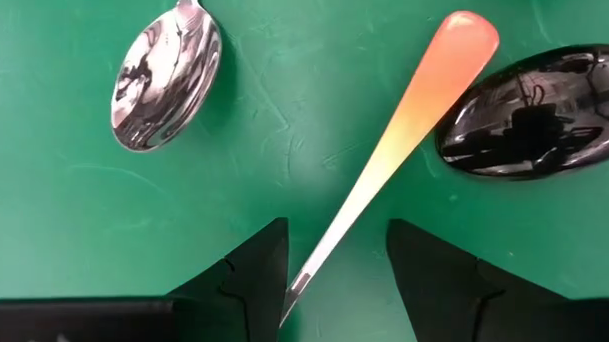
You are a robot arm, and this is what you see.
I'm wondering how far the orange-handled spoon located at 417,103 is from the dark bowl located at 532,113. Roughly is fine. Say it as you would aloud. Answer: Twenty-seven millimetres.
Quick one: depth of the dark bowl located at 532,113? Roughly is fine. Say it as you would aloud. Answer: Seventy-seven millimetres.
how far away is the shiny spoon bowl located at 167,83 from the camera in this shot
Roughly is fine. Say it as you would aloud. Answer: Ninety-two millimetres.
